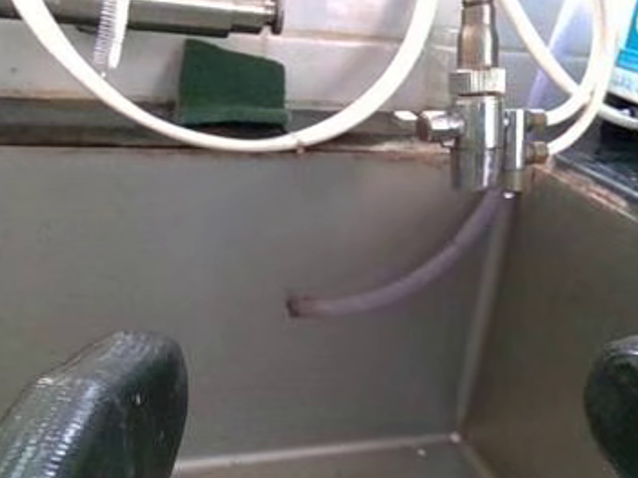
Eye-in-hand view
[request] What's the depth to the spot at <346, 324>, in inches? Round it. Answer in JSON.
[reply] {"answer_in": 18}
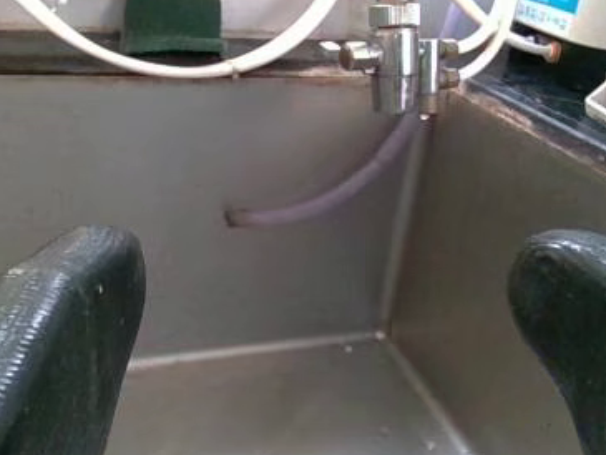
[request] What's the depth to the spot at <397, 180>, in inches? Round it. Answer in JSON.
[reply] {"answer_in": 19}
